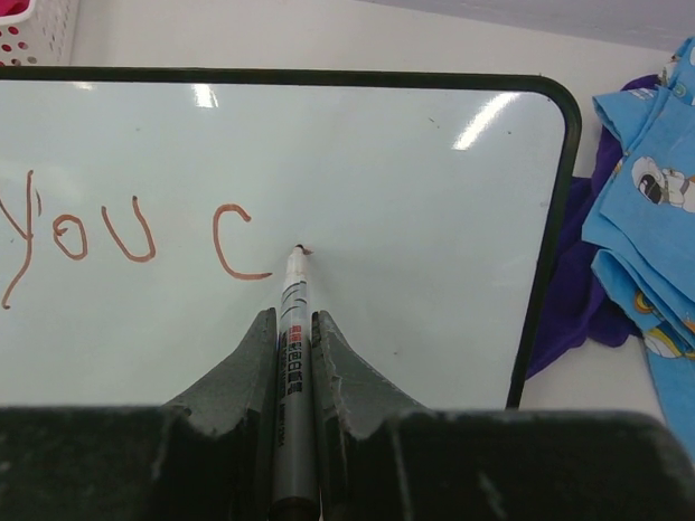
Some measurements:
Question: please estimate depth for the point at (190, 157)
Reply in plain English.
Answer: 0.198 m, roughly.

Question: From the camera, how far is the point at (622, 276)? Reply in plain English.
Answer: Approximately 0.319 m.

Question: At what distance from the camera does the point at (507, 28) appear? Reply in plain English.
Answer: It's 0.522 m away.

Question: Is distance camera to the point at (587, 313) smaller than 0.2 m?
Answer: no

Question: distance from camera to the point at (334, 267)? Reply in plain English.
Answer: It's roughly 0.212 m from the lens.

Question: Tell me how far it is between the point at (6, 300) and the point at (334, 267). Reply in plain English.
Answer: Around 0.168 m, point to point.

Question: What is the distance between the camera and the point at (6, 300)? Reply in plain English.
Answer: It's 0.228 m away.

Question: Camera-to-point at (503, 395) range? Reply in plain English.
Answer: That's 0.231 m.

